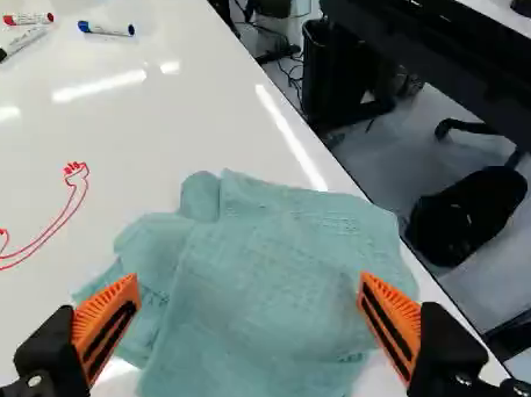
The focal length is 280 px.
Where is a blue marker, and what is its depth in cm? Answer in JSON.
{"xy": [108, 30], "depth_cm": 49.2}
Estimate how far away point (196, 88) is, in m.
0.39
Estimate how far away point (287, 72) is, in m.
1.78
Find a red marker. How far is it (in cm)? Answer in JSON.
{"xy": [29, 17], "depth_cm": 55.3}
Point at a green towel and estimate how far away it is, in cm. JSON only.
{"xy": [258, 314], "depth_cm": 16.3}
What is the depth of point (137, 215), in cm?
27.5
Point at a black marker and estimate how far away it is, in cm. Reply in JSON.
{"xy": [18, 43], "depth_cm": 49.2}
